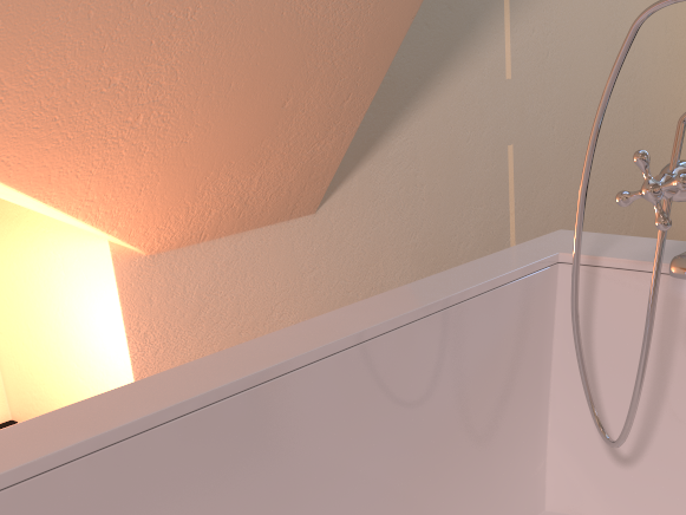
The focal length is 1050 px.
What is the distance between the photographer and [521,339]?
1478 mm

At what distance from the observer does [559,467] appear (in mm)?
1525

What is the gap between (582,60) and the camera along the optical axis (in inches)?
134

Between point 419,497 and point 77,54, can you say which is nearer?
point 419,497

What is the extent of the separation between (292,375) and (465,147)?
194 cm

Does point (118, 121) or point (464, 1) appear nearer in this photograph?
point (118, 121)

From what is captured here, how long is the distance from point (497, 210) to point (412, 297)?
6.03ft

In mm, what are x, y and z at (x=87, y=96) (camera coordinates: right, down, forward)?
(-407, -255, 1745)

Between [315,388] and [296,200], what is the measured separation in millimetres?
1316

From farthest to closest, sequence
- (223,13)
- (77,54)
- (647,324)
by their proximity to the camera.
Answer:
1. (223,13)
2. (77,54)
3. (647,324)

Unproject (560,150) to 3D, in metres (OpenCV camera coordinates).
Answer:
(0.69, -0.34, 3.36)

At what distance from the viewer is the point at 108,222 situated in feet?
6.65

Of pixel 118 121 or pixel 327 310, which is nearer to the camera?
pixel 118 121

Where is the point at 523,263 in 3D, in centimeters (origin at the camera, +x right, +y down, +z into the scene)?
(26, 1, 148)

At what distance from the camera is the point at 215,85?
1.94 metres

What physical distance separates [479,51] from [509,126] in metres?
0.26

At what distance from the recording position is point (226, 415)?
107cm

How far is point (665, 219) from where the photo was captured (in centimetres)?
117

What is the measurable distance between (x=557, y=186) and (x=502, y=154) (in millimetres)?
345

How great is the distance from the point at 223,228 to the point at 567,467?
1068 mm

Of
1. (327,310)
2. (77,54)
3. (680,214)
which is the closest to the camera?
(77,54)

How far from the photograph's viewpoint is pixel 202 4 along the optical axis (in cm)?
177

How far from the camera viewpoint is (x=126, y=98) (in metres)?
1.81
